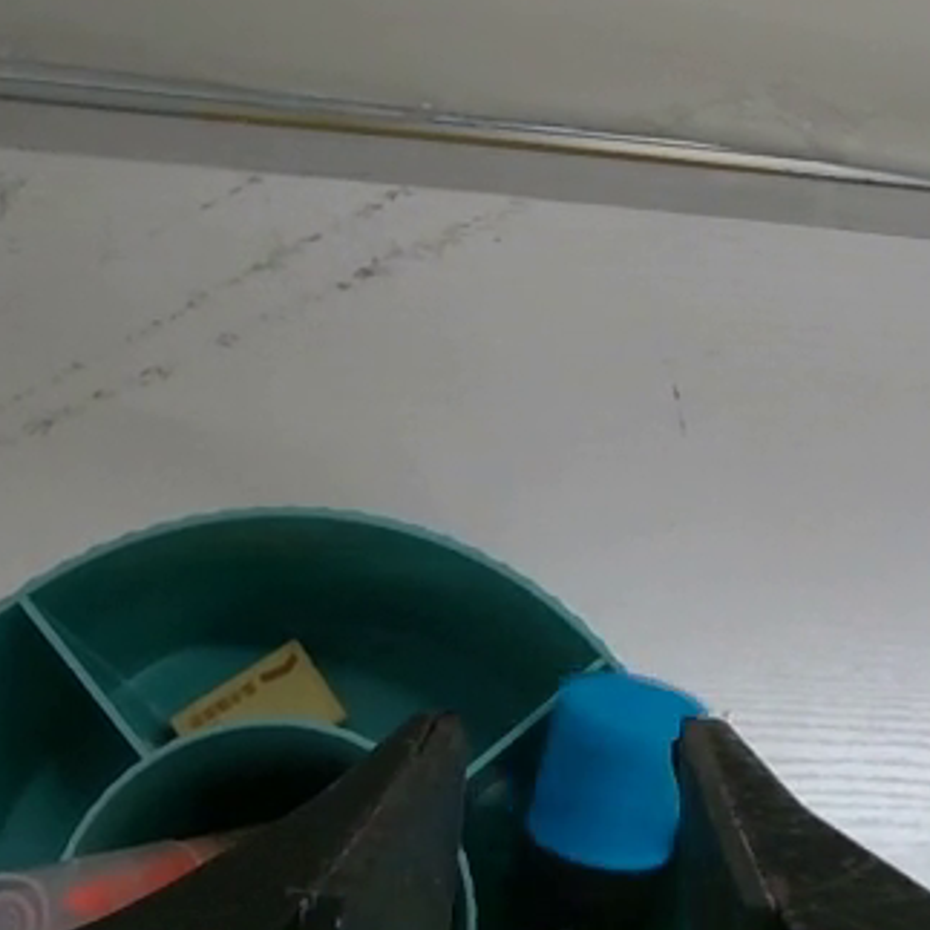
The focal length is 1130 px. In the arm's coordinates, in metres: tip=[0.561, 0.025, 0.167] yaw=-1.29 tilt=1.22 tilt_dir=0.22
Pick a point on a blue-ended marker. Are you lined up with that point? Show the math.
Blue-ended marker: pixel (594, 850)
Going straight down, the gripper lands at: (528, 804)
Gap right in the image ≈ 0.012 m
Gap up in the image ≈ -0.008 m
Image right, in the arm's axes = (cos(yaw), sin(yaw)) = (cos(-1.29), sin(-1.29)) = (0.277, -0.961)
Image up, in the arm's axes = (-sin(yaw), cos(yaw)) = (0.961, 0.277)
Move = gap right × image right + gap up × image up = 0.012 × (0.277, -0.961) + (-0.008) × (0.961, 0.277) = (-0.004, -0.014) m
New position = tip + move = (0.561, 0.025) + (-0.004, -0.014) = (0.557, 0.011) m
Length of the move = √((-0.004)² + (-0.014)²) = 0.015 m
Lined up (within 0.02 m)? 0.015 < 0.02, so yes
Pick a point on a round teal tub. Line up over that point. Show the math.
Round teal tub: pixel (18, 755)
Going straight down, the gripper lands at: (528, 804)
Gap right in the image ≈ -0.101 m
Gap up in the image ≈ 0.015 m
Image right, in the arm's axes = (cos(yaw), sin(yaw)) = (cos(-1.29), sin(-1.29)) = (0.277, -0.961)
Image up, in the arm's axes = (-sin(yaw), cos(yaw)) = (0.961, 0.277)
Move = gap right × image right + gap up × image up = -0.101 × (0.277, -0.961) + 0.015 × (0.961, 0.277) = (-0.014, 0.101) m
New position = tip + move = (0.561, 0.025) + (-0.014, 0.101) = (0.547, 0.126) m
Length of the move = √((-0.014)² + 0.101²) = 0.102 m
Lined up before the move (within 0.02 m)? 0.102 ≥ 0.02, so no
